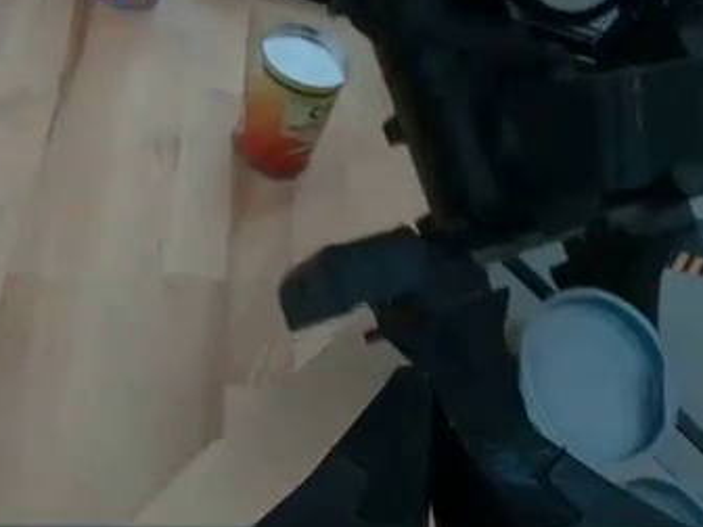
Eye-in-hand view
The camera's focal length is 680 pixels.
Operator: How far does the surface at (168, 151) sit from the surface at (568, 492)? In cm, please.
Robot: 50.5
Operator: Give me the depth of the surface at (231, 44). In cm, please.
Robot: 62.5
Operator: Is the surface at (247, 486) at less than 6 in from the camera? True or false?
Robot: false
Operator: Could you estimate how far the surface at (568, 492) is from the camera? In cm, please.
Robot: 6.4
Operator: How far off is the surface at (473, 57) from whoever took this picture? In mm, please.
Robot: 238
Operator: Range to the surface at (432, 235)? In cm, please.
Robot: 24.2
